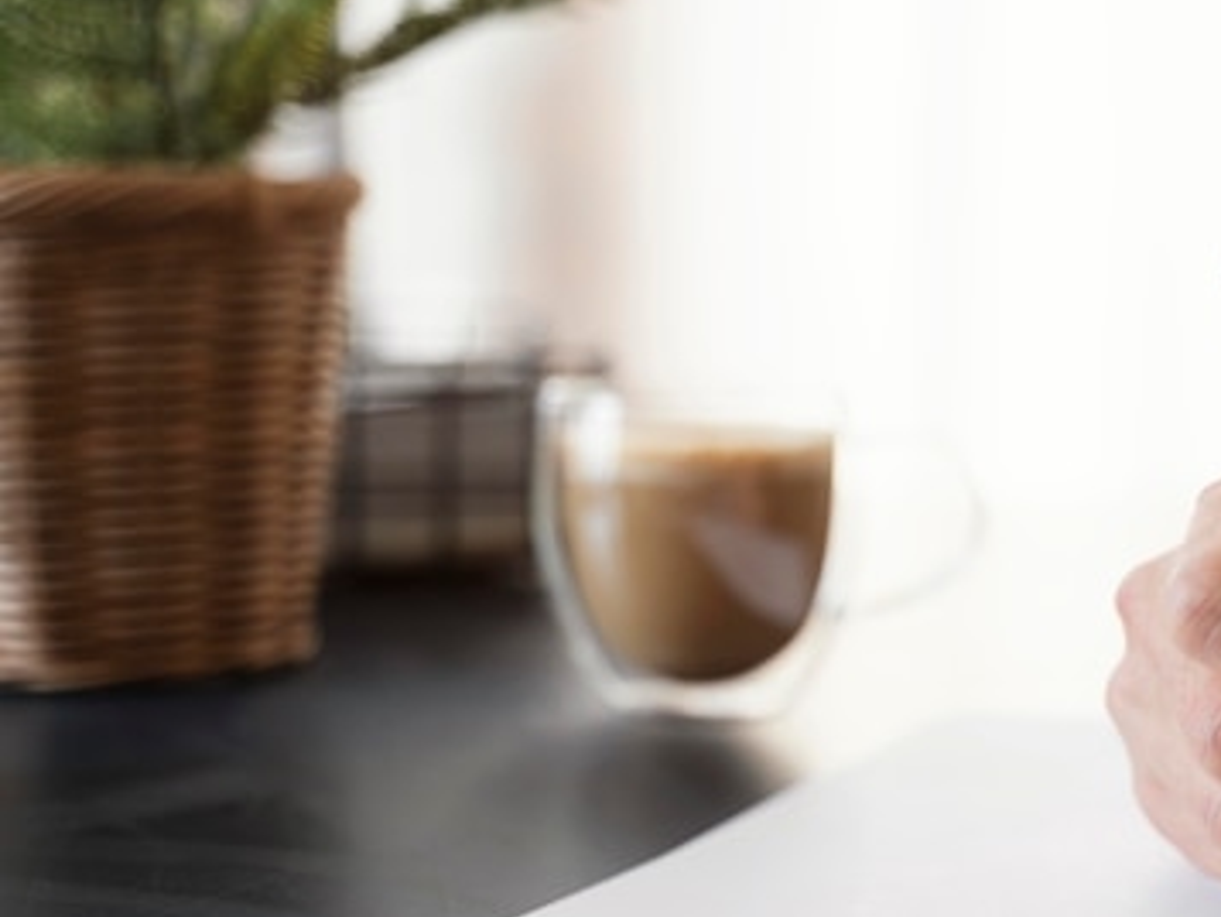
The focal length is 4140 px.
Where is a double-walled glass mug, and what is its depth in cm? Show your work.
Pixel: (696, 542)
Edges: (545, 384), (815, 662)
Size in pixels = sqrt((815 - 545)^2 + (662 - 384)^2) = 388 px
Physical size ≈ 11.1 cm
Distance = focal length * physical size / size in pixels = 4140 * 11.1 / 388 = 118.4 cm
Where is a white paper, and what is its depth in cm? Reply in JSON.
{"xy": [1133, 905], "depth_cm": 90.4}
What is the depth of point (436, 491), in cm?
146.1
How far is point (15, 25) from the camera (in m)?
1.13
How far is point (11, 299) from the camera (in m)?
1.14
